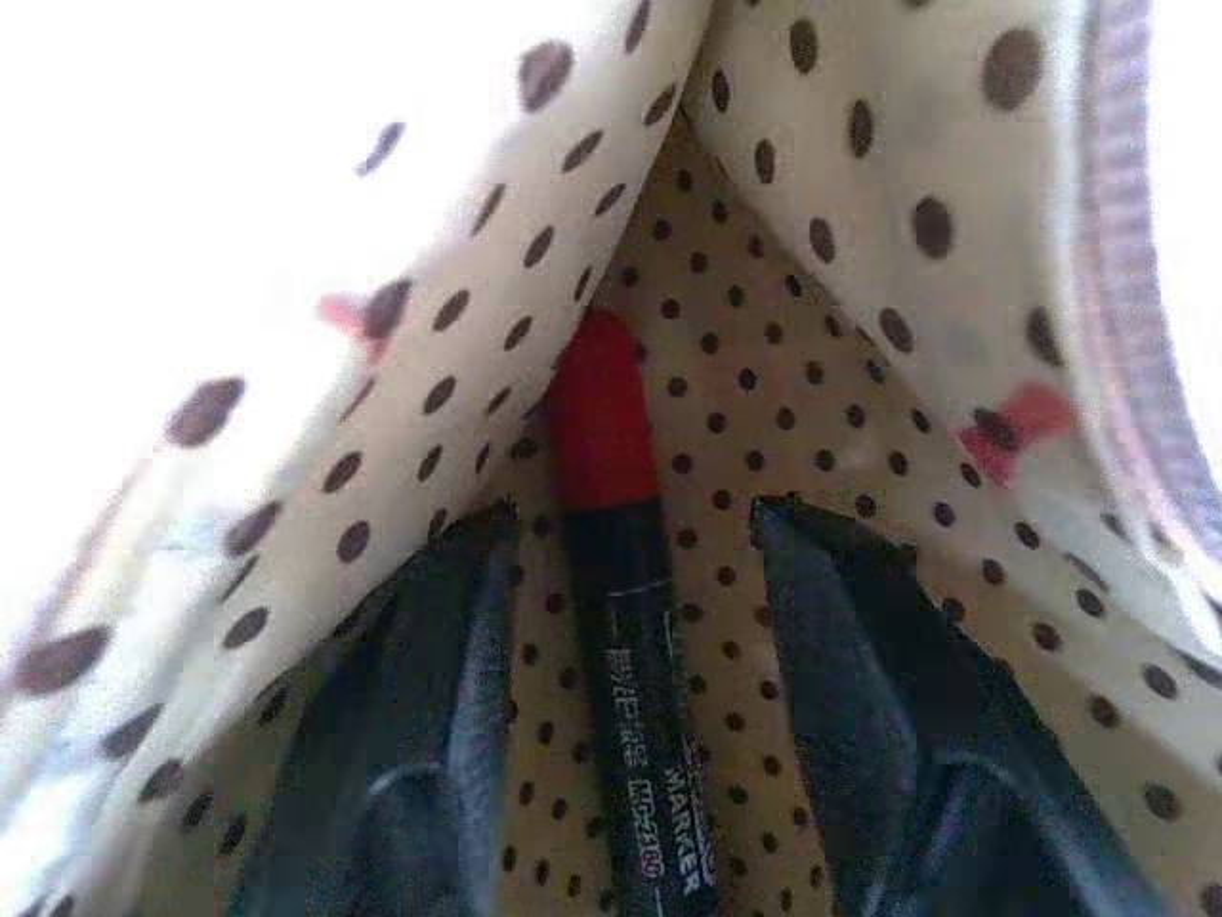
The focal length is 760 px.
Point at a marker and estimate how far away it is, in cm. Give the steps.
Pixel: (608, 488)
Edge pixels: (576, 625), (673, 611)
Apparent size = sqrt((673 - 576)^2 + (625 - 611)^2) = 98 px
Actual size ≈ 1.6 cm
Distance from the camera = focal length * actual size / apparent size = 760 * 1.6 / 98 = 12.4 cm
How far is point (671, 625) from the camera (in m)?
0.124
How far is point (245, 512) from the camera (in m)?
0.061
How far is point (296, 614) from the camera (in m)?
0.075
